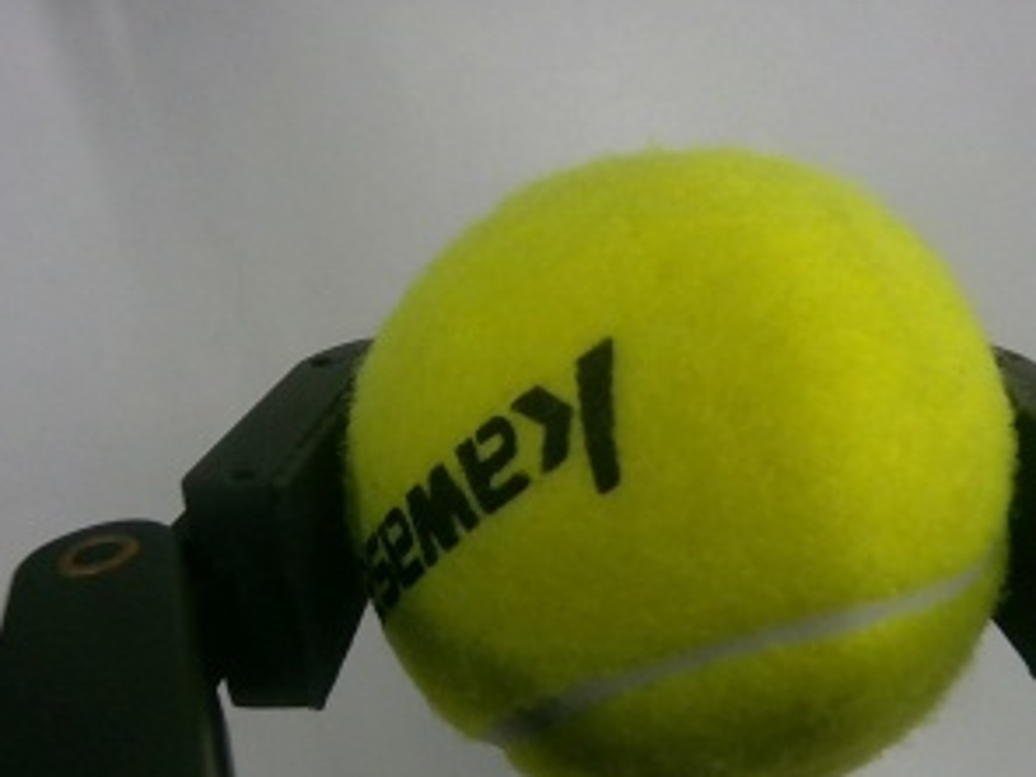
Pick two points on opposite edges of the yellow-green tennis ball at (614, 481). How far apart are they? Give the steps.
Actual size: about 6.4 cm
Endpoints: (351, 481), (1009, 481)
Apparent size = 1009 - 351 = 658 px
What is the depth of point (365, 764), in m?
0.212
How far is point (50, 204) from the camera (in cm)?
22.1
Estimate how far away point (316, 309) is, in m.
0.217
